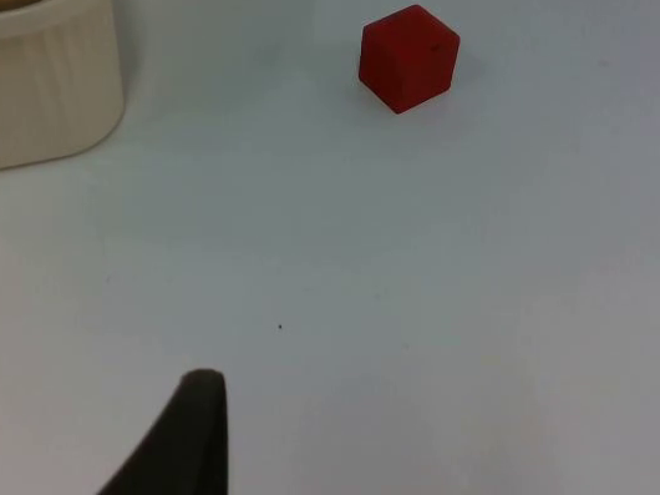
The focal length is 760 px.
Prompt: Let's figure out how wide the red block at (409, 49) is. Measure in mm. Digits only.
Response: 79

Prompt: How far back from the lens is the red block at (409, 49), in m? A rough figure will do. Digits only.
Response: 0.54

